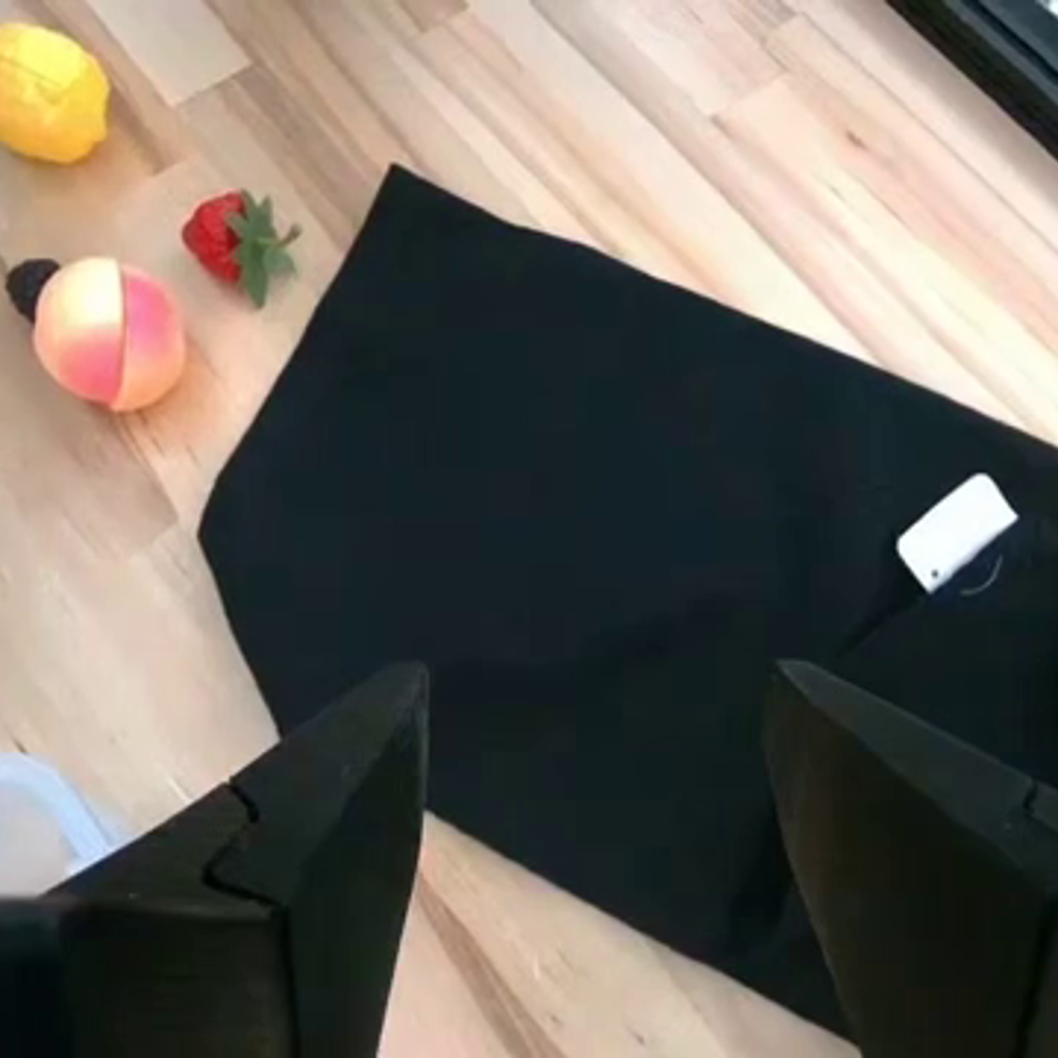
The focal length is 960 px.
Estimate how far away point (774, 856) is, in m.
0.311
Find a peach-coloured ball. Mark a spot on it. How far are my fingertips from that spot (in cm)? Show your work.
Where the fingertips would meet: at (615, 698), depth ≈ 10.9 cm
Peach-coloured ball: at (107, 321), depth ≈ 32.9 cm
Forward = object depth - fingertip depth = 32.9 - 10.9 = 22.0 cm
Right of the fingertips ≈ -15.4 cm
Down from the fingertips ≈ -9.2 cm
Total distance = sqrt(forward^2 + right^2 + down^2) = sqrt(22.0^2 + (-15.4)^2 + (-9.2)^2) = 28.4 cm
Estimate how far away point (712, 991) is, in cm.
30.8
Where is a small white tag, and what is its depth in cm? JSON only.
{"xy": [971, 515], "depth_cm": 35.4}
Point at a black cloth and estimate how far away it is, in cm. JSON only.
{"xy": [571, 486], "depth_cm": 35.7}
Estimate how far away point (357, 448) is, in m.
0.359
